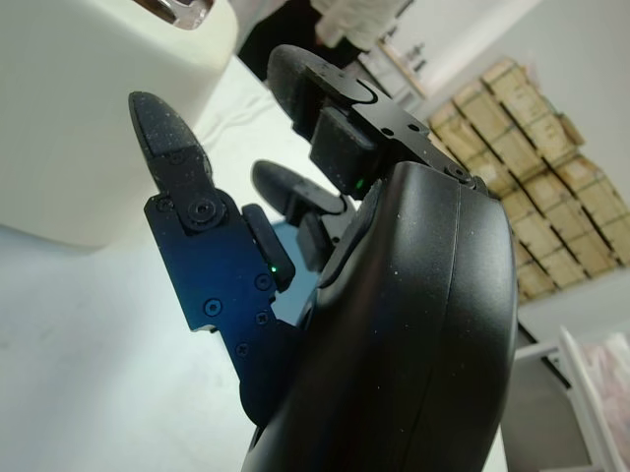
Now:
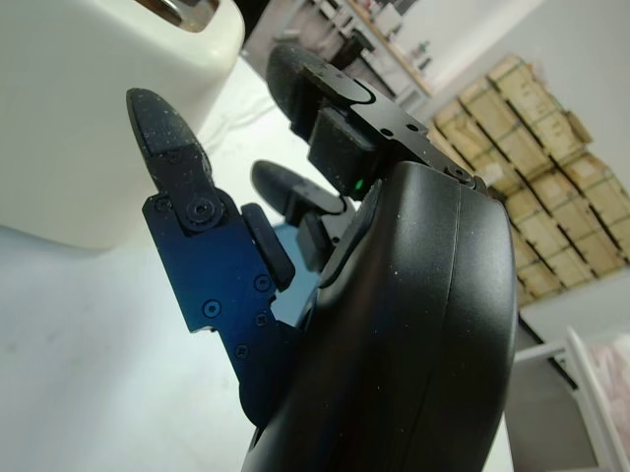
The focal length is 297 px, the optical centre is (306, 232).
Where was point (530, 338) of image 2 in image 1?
[523, 338]
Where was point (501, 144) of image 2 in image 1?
[495, 145]
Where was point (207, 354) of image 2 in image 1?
[201, 352]
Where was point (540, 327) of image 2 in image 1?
[534, 327]
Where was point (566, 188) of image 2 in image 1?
[559, 189]
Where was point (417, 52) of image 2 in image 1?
[412, 54]
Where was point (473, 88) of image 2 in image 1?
[468, 91]
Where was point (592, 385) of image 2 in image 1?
[585, 385]
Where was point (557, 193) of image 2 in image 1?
[550, 194]
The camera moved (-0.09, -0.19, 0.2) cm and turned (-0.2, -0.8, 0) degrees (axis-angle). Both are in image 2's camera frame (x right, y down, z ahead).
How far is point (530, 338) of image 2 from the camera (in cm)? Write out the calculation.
Same point in image 1: (523, 338)
Lens distortion: small
Without the rotation = (523, 338) rotated by (0.2, 0.8, 0) degrees = (529, 338)
Disparity in x = 529 - 530 = -1 px, too small to triangulate
Depth by eye ≈ 242.4 cm
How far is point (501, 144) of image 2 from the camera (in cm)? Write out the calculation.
Same point in image 1: (495, 145)
Lens distortion: small
Without the rotation = (495, 145) rotated by (0.2, 0.8, 0) degrees = (501, 143)
Disparity in y = 143 - 144 = -1 px, too small to triangulate
Depth by eye ≈ 194.4 cm
